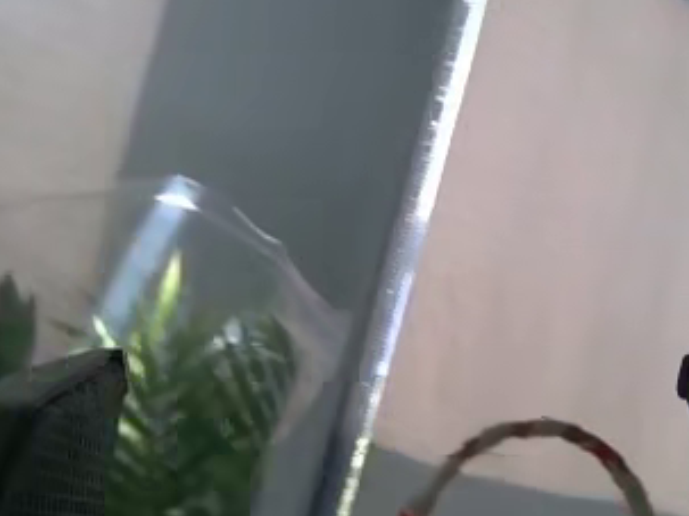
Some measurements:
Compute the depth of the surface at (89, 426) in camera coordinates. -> Around 3.6 inches.
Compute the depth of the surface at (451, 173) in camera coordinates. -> Around 36.8 inches.
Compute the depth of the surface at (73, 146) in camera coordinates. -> Around 28.6 inches.
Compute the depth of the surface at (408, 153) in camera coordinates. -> Around 35.1 inches.
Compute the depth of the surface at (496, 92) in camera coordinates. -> Around 37.5 inches.
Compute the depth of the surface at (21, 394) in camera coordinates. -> Around 3.2 inches.
